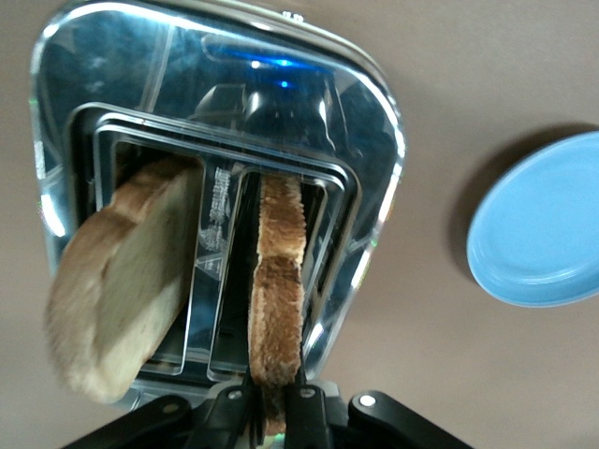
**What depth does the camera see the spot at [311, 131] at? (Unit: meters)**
0.139

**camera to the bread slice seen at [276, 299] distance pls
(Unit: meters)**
0.128

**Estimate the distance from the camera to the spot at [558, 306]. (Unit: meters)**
0.439

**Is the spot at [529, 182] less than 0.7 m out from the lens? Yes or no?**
yes

